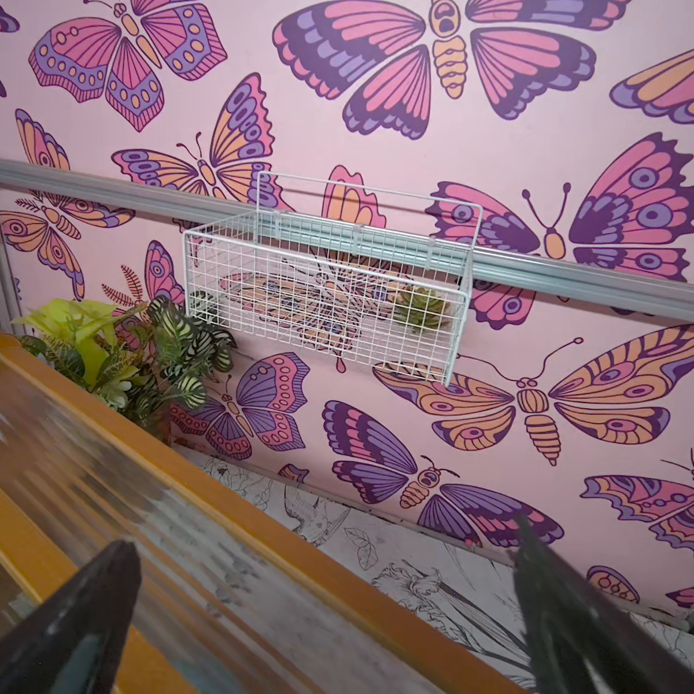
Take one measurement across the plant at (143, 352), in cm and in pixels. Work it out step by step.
Physical size ≈ 21.6 cm
Endpoints: (62, 299), (206, 393)
Apparent size = √((206 - 62)² + (393 - 299)²) = 172 px
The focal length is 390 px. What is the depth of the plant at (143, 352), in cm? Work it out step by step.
Depth = focal length · physical size / apparent size = 390 · 21.6 / 172 = 49.0 cm
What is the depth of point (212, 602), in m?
0.20
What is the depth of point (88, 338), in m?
0.49
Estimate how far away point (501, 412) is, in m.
0.54
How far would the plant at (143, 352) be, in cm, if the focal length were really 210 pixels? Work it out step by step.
Depth = focal length · physical size / apparent size = 210 · 21.6 / 172 = 26.4 cm
